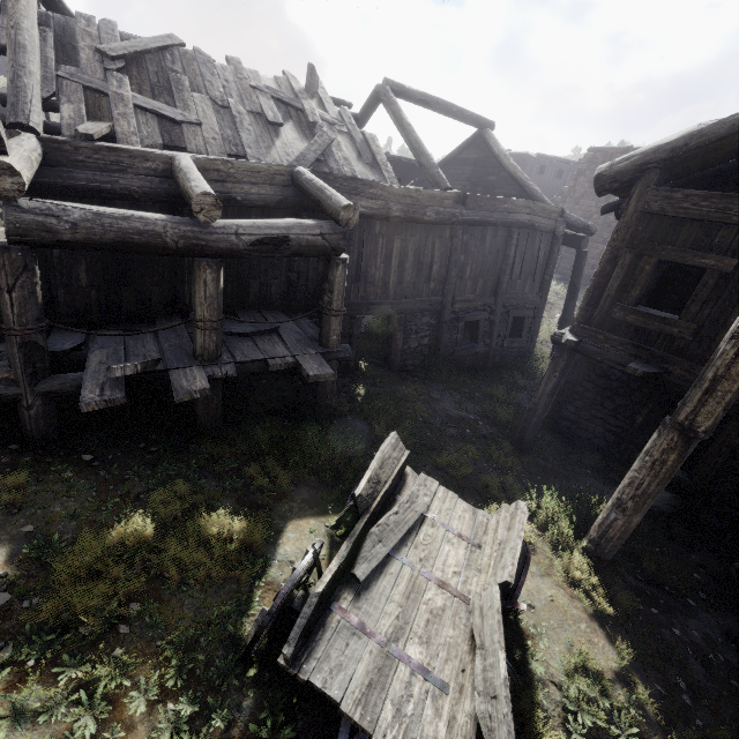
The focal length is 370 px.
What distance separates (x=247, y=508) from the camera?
4719mm

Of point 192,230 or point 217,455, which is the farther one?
point 217,455

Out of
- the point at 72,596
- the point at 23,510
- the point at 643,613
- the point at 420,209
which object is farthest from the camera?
the point at 420,209

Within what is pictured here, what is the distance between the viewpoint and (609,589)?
18.2 ft

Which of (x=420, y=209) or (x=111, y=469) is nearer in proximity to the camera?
(x=111, y=469)

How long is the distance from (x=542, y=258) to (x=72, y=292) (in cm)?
1323

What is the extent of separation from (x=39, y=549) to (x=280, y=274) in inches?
249

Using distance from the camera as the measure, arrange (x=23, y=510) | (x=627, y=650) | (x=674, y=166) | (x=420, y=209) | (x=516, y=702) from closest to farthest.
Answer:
(x=516, y=702) < (x=23, y=510) < (x=627, y=650) < (x=674, y=166) < (x=420, y=209)

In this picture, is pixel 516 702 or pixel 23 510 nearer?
pixel 516 702

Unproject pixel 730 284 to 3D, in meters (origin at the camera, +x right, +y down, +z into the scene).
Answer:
(5.84, -1.37, 5.98)

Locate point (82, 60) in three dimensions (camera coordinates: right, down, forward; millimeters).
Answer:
(-5842, -6289, 7523)

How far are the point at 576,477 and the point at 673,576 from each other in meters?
2.73

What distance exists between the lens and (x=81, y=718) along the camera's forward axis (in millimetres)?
2939

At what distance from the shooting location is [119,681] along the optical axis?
311cm

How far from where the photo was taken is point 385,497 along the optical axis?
477 cm

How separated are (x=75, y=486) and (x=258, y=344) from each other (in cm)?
347

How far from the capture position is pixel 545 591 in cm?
517

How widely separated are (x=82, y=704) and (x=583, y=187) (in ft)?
123

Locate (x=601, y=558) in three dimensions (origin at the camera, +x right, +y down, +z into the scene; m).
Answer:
(3.58, 2.92, 5.71)

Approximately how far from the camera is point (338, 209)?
6324 mm

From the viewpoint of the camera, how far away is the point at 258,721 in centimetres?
326

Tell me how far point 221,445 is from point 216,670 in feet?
11.6

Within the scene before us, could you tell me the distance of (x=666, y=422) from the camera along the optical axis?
4.93 m
